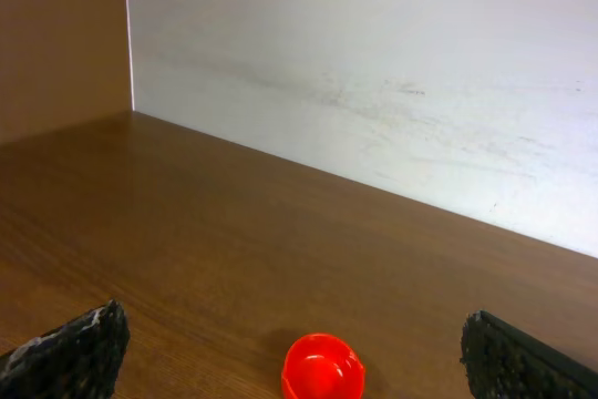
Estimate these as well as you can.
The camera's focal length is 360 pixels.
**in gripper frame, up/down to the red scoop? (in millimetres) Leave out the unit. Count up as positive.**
-169

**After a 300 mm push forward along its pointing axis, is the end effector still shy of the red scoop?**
No.

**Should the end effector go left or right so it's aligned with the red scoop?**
right

